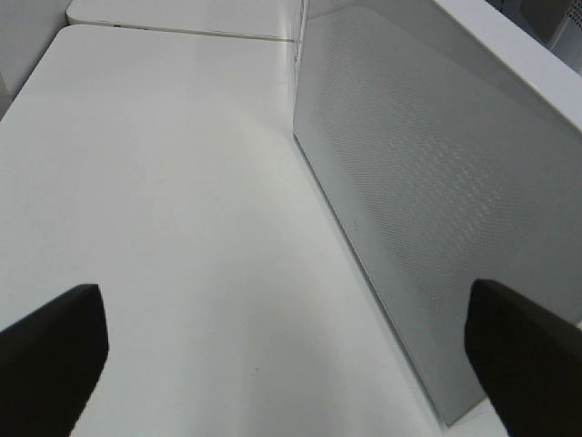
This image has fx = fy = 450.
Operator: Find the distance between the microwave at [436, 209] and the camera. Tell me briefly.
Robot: The z-distance from the camera to the microwave at [436, 209] is 0.298 m.
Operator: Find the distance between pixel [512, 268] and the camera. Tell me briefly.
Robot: The z-distance from the camera to pixel [512, 268] is 0.243 m.
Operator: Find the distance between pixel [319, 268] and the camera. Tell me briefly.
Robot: The z-distance from the camera to pixel [319, 268] is 0.424 m.
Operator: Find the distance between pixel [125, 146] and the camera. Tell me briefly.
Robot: The z-distance from the camera to pixel [125, 146] is 0.512 m.
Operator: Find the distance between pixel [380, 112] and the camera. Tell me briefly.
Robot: The z-distance from the camera to pixel [380, 112] is 0.342 m.
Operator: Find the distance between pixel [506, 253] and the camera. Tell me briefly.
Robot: The z-distance from the camera to pixel [506, 253] is 0.246 m.
